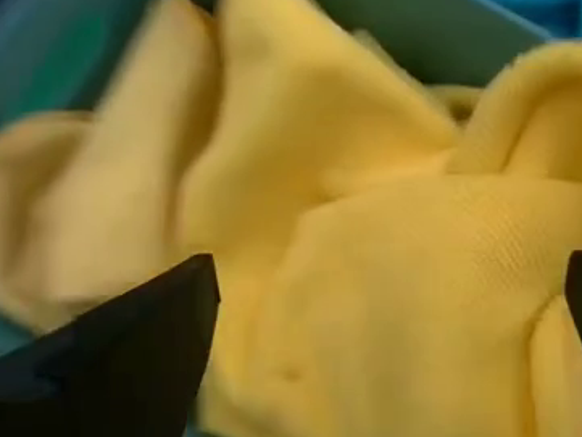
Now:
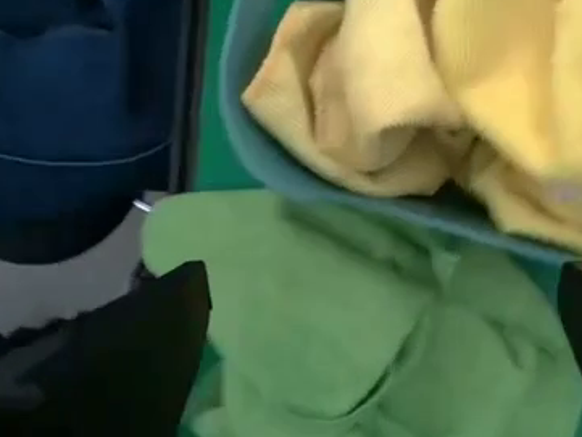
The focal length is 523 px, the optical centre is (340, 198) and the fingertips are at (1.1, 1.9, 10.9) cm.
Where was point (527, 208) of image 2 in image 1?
[231, 413]
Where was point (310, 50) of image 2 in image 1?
[39, 171]
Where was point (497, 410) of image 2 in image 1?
out of view
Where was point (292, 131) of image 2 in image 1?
out of view
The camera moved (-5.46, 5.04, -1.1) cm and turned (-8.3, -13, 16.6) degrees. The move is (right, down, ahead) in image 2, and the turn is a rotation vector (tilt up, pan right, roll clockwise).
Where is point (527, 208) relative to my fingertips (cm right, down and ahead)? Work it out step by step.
In image 1: (231, 413)
Lens distortion: small
With the camera's turn undone = (231, 413) rotated by (8.3, 13, -16.6) degrees = (403, 332)
Disparity in x = 403 − 527 = -124 px
Pixels from centre = 403 − 340 = 63 px
Depth = (focal length × move right − pixels from centre × move ahead) / disparity = (523 × (-5.46) − 63 × (-1.1)) / (-124) = (-2855.58 − (-69.3)) / (-124) = -2786.28 / (-124) = 22.5 cm
Right of the camera = (x − centre x) × depth / focal length = (527 − 340) × 22.5 / 523 = 8.0 cm
Down from the camera = (y − centre y) × depth / focal length = (208 − 198) × 22.5 / 523 = 0.4 cm
From the fingertips = (right, down, depth) − fingertips = (8.0, 0.4, 22.5) − (1.1, 1.9, 10.9) = (6.9, -1.5, 11.6) cm
Between the fingers? no
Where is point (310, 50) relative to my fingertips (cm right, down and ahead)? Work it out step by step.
In image 1: (39, 171)
Lens distortion: small
With the camera's turn undone = (39, 171) rotated by (8.3, 13, -16.6) degrees = (172, 165)
Disparity in x = 172 − 310 = -138 px
Pixels from centre = 172 − 340 = -168 px
Depth = (focal length × move right − pixels from centre × move ahead) / disparity = (523 × (-5.46) − (-168) × (-1.1)) / (-138) = (-2855.58 − 184.8) / (-138) = -3040.38 / (-138) = 22.0 cm
Right of the camera = (x − centre x) × depth / focal length = (310 − 340) × 22.0 / 523 = -1.3 cm
Down from the camera = (y − centre y) × depth / focal length = (50 − 198) × 22.0 / 523 = -6.2 cm
From the fingertips = (right, down, depth) − fingertips = (-1.3, -6.2, 22.0) − (1.1, 1.9, 10.9) = (-2.4, -8.1, 11.1) cm
Between the fingers? no
